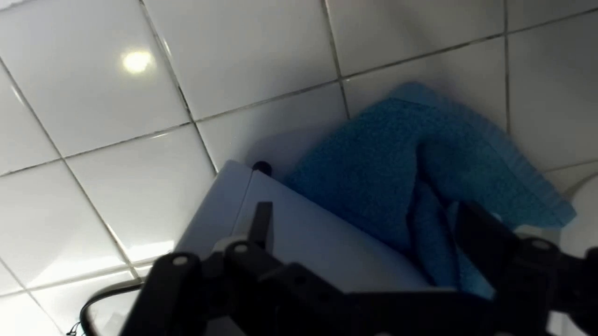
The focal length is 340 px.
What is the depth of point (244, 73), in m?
0.240
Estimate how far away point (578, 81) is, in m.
0.242
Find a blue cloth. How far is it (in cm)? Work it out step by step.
Location: (369, 173)
Opposite edges: (394, 249), (483, 117)
Size in the image = √((483 − 394)² + (249 − 117)²) = 159 px
Physical size ≈ 11.5 cm
Depth = focal length × physical size / size in the image = 340 × 11.5 / 159 = 24.6 cm
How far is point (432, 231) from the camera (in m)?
0.253
